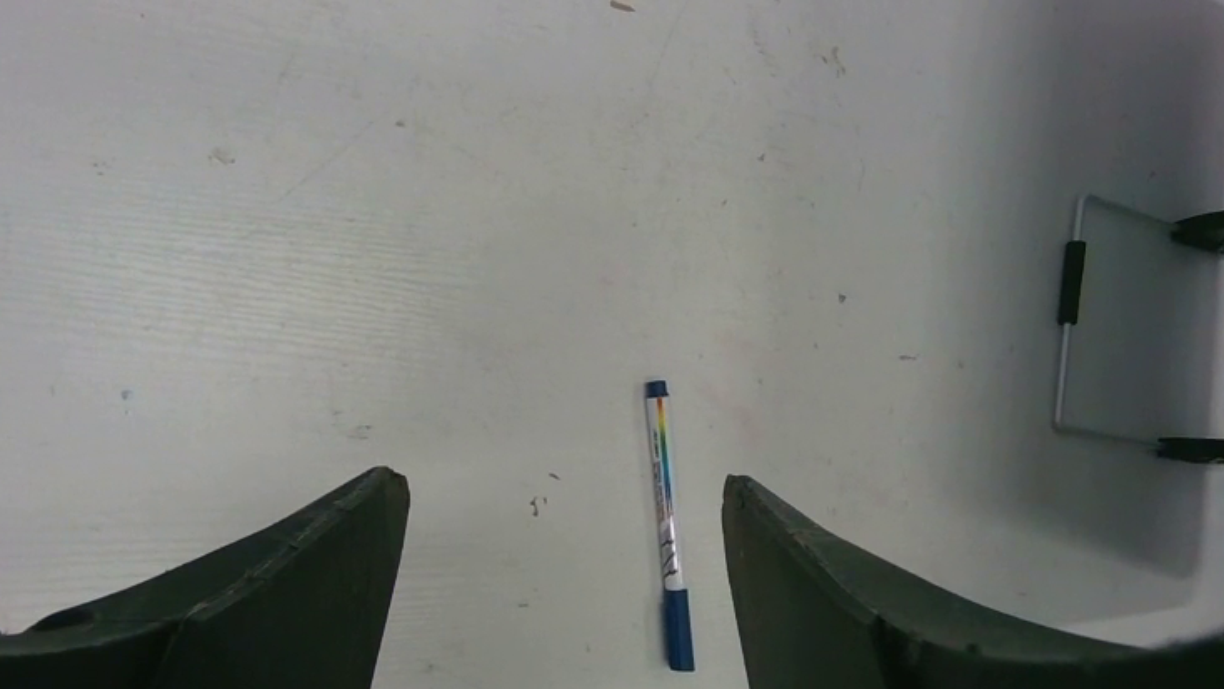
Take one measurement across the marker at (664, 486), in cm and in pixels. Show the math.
Physical span ~ 14.0 cm
Opposite edges: (655, 380), (681, 671)
Span in pixels = sqrt((681 - 655)**2 + (671 - 380)**2) = 292 px
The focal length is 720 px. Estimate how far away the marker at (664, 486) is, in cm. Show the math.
Depth = focal length * physical span / span in pixels = 720 * 14.0 / 292 = 34.5 cm
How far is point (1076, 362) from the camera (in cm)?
45.5
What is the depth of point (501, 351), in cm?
32.0
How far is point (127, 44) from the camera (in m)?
0.267
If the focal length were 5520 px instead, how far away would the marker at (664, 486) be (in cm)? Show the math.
Depth = focal length * physical span / span in pixels = 5520 * 14.0 / 292 = 264.7 cm
